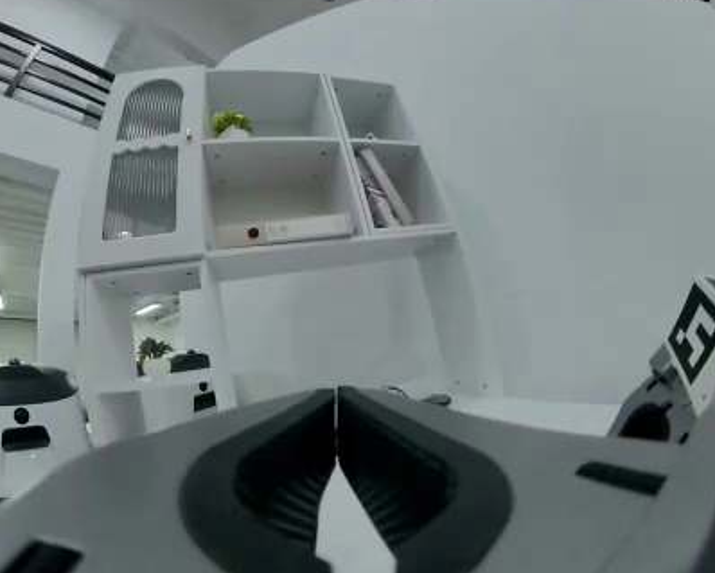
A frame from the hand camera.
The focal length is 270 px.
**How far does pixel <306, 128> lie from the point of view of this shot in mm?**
991

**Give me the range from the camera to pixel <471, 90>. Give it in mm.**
1016

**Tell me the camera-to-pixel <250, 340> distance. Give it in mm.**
1499

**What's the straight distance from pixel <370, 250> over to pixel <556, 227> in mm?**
707

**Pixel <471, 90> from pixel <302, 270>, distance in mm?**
1111

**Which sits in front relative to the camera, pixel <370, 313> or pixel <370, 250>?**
pixel <370, 250>

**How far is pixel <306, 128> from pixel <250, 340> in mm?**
1175

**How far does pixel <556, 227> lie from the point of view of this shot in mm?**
874

